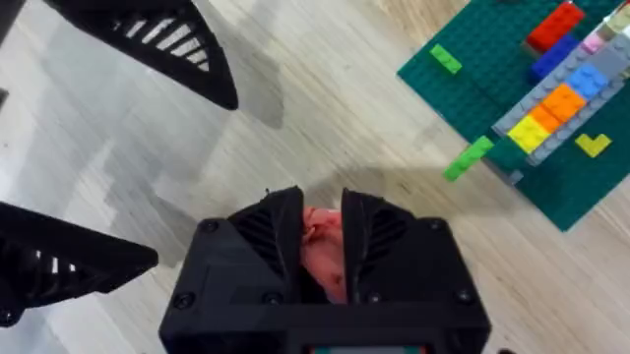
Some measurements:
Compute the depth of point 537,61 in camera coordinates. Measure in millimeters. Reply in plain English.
The z-distance from the camera to point 537,61 is 234 millimeters.

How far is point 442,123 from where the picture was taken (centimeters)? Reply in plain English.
The camera sees point 442,123 at a depth of 26.2 centimeters.

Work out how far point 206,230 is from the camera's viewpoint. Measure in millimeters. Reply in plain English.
The camera is separated from point 206,230 by 143 millimeters.

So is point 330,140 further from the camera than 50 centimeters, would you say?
No

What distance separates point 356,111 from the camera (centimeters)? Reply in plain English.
Point 356,111 lies at roughly 27.1 centimeters from the camera.

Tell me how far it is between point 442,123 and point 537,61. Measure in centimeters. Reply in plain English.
Going straight from point 442,123 to point 537,61 covers 7.0 centimeters.

